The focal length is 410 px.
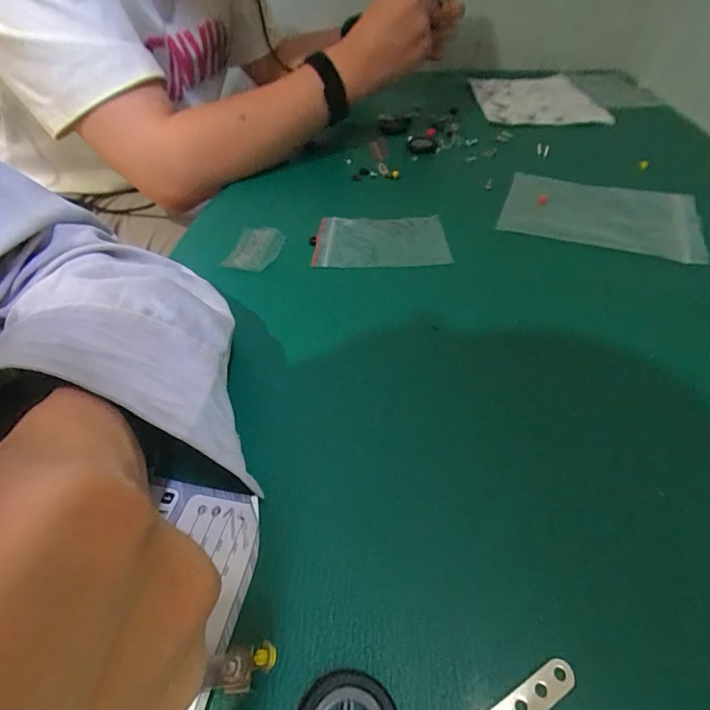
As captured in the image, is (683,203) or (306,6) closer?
(683,203)

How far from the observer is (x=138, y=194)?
22.92 inches

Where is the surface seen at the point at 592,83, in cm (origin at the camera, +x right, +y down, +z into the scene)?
(39.8, -45.4, 69.1)

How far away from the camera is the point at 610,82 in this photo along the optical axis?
700 mm

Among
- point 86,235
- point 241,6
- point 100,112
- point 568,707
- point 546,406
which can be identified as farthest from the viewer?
point 241,6

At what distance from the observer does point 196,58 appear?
0.563 m

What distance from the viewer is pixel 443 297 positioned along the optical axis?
0.320m

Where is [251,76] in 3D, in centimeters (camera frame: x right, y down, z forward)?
(-16.4, -44.1, 65.3)

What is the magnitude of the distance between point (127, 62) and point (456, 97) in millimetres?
416

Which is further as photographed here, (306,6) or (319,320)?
(306,6)

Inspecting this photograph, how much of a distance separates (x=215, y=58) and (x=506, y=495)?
664 mm

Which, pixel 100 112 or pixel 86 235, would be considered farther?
pixel 100 112

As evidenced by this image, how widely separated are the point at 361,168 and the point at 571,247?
23.9 centimetres

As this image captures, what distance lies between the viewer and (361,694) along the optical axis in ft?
0.504

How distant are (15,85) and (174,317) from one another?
39.5cm

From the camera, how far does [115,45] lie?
1.256 ft

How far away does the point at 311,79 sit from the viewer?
16.98 inches

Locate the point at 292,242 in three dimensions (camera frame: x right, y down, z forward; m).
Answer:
(-0.055, -0.100, 0.368)

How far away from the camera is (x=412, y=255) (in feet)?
1.157

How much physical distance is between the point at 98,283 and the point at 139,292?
18mm

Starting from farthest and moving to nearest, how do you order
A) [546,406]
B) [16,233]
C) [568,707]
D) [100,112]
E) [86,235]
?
[100,112]
[546,406]
[86,235]
[16,233]
[568,707]

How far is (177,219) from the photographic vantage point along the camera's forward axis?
587 mm

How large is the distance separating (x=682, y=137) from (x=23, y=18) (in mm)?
660
